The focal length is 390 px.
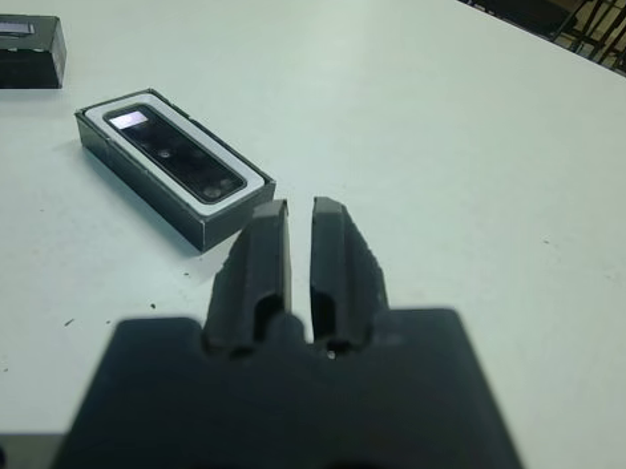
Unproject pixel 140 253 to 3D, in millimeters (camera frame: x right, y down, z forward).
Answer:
(-80, 9, 181)

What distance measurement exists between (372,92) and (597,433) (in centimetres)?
27.3

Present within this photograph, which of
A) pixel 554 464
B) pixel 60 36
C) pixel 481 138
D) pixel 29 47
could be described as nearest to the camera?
pixel 554 464

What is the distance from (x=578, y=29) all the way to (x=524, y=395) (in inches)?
116.99

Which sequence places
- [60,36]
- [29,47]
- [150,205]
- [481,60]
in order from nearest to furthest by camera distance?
[150,205] → [29,47] → [60,36] → [481,60]

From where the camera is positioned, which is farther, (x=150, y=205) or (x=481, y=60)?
(x=481, y=60)

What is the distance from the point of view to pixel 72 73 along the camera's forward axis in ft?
0.871

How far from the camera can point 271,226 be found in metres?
0.097

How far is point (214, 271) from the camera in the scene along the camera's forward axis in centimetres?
18.3

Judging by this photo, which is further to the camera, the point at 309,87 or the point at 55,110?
the point at 309,87

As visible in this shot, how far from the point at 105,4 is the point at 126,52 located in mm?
94

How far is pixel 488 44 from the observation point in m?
0.484

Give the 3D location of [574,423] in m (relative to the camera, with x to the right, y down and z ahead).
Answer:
(0.112, 0.081, 0.174)

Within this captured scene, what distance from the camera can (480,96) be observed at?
0.378 meters

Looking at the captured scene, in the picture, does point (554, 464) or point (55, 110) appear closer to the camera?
point (554, 464)

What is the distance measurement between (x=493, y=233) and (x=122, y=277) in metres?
0.210

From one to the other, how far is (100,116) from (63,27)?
0.166 meters

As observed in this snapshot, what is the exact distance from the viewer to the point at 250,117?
10.81 inches

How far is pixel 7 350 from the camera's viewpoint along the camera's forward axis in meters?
0.141

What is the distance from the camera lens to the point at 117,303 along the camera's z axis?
6.38 inches

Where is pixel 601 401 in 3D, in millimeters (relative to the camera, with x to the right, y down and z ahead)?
(131, 76, 184)

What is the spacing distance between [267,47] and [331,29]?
96 mm

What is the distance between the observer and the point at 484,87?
395 mm
